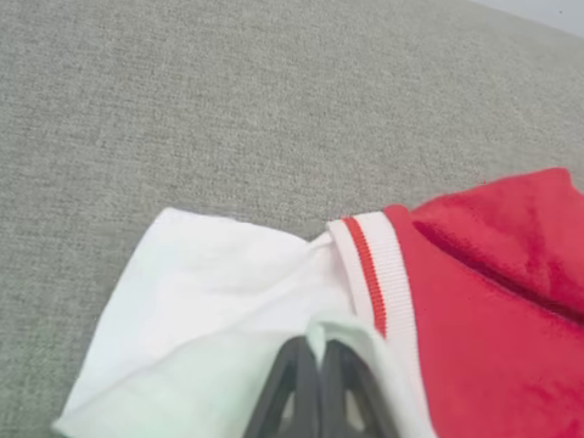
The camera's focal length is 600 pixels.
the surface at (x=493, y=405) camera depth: 0.154 meters
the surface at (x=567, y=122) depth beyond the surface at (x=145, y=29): 0.037 meters
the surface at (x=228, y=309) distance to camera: 0.147 meters
